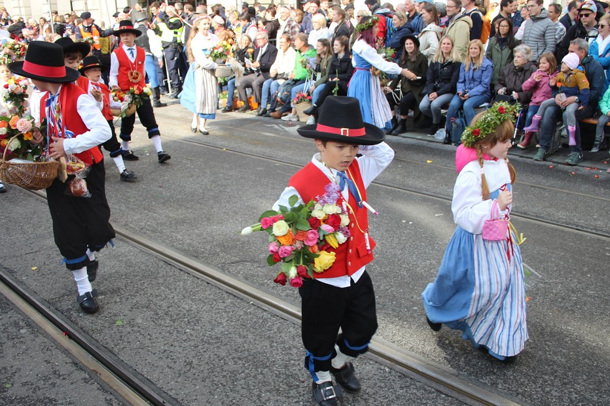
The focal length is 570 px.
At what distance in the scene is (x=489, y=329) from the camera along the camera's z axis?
12.0 feet

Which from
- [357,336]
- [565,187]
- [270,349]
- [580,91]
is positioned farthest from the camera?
[580,91]

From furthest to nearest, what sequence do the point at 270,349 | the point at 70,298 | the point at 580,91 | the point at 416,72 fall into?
the point at 416,72 → the point at 580,91 → the point at 70,298 → the point at 270,349

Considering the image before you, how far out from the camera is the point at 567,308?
437cm

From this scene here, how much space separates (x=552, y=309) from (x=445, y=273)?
1.17 m

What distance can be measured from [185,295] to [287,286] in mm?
859

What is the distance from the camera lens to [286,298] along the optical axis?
181 inches

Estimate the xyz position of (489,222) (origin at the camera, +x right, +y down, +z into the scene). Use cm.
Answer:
(113, 12, 346)

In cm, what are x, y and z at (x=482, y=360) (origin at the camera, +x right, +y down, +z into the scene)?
(119, 106, 377)

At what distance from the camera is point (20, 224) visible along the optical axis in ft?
21.2

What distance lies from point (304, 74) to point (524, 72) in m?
4.88

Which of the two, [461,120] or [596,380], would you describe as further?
[461,120]

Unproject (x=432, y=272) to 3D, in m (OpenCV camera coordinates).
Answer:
(1.13, 0.62, 5.00)

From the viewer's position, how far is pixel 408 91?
10.8m

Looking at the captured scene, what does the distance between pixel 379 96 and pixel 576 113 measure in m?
2.94

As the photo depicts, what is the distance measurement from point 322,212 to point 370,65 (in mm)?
6146

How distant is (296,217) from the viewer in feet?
9.39

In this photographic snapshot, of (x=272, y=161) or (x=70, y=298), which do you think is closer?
(x=70, y=298)

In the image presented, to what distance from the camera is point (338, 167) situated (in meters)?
3.11

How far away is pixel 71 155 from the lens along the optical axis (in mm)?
4389

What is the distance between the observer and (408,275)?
4.97 m

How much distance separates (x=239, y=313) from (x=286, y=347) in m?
0.61

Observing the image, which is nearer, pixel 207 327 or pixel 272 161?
pixel 207 327
